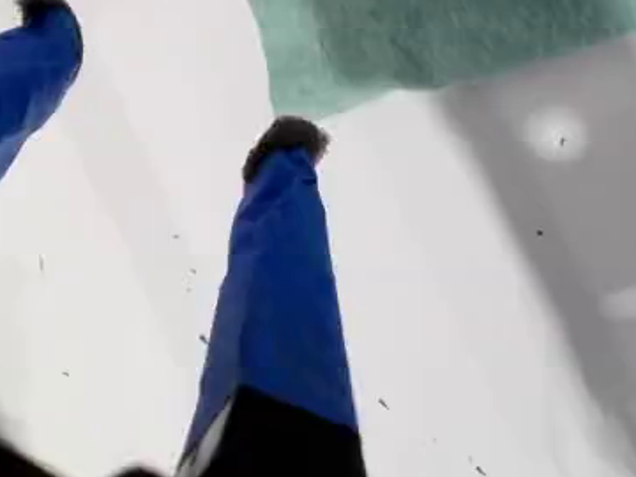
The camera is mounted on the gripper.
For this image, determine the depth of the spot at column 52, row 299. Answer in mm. The camera is 367 mm from the spot at column 52, row 299.
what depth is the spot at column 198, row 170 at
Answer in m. Maybe 0.298 m.
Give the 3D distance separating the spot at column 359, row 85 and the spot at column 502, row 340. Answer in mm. ~88 mm
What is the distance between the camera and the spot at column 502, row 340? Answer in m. It's roughly 0.270 m from the lens.
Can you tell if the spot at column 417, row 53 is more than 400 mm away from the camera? no
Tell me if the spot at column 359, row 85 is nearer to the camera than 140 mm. no
